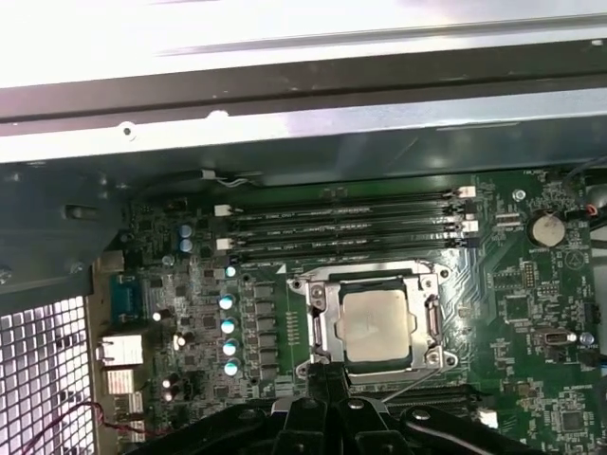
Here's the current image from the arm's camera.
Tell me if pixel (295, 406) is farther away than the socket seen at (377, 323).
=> No.
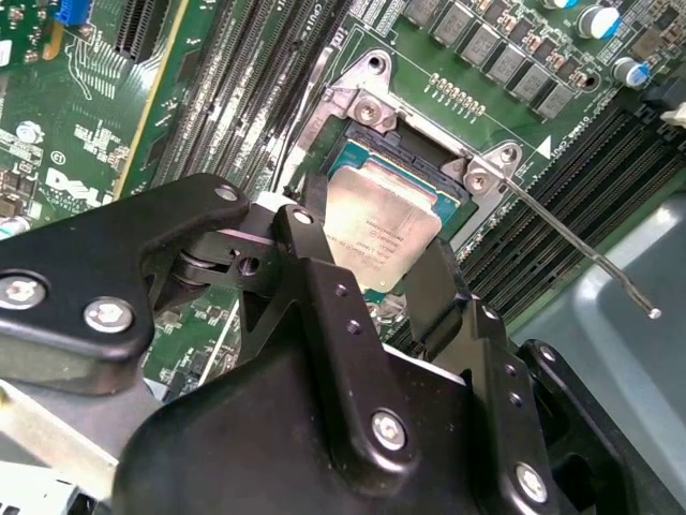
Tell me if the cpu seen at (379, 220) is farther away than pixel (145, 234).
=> Yes.
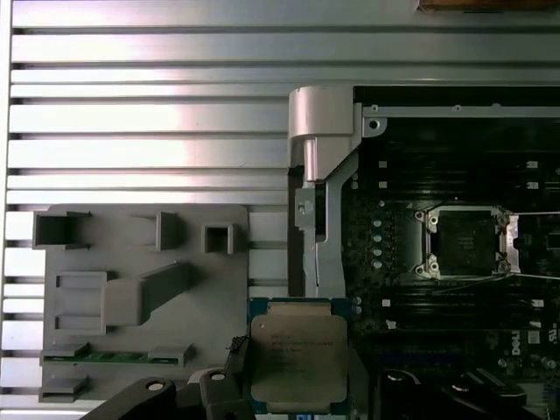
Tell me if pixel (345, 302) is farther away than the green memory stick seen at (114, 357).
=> No.
